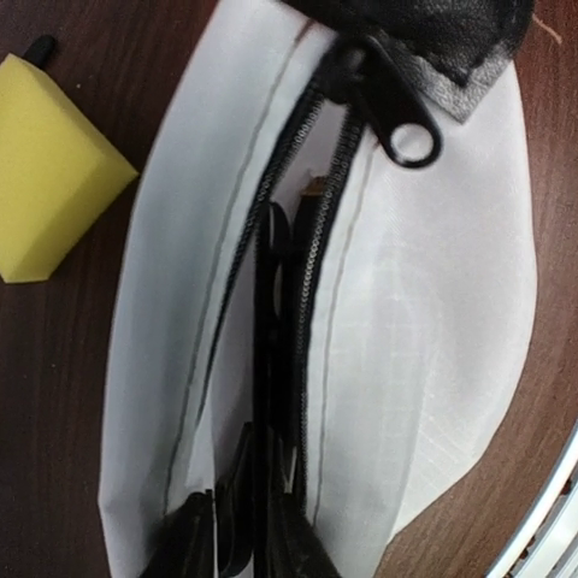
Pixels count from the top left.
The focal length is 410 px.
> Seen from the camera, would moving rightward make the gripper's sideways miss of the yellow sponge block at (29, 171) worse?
yes
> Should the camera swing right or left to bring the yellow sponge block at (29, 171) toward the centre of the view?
left
